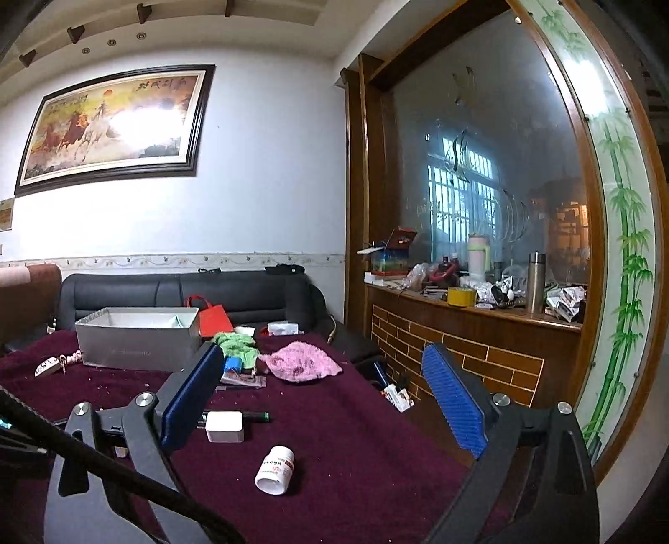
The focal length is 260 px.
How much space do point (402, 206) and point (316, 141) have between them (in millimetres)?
917

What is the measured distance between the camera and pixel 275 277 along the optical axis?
1.63 m

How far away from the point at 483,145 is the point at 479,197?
0.23 m

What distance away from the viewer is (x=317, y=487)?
0.21 meters

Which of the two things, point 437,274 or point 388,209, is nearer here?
point 437,274

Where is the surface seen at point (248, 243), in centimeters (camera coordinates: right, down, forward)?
(-50.4, -21.3, 171.5)

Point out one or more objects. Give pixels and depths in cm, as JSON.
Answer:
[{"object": "white bottle", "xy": [276, 469], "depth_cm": 20.7}]

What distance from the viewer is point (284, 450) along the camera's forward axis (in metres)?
0.24

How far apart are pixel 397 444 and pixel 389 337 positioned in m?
0.94

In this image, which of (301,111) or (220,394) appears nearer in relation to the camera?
(220,394)

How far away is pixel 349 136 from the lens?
1628 mm

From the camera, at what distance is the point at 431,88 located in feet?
3.33

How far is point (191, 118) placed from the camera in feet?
4.77

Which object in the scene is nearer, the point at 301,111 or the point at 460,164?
the point at 460,164

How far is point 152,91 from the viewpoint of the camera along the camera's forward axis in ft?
4.27

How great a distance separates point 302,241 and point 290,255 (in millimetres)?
135

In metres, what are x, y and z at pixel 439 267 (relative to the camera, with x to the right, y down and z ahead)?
(0.501, -0.031, 1.014)

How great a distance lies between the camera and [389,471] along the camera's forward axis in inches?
9.02
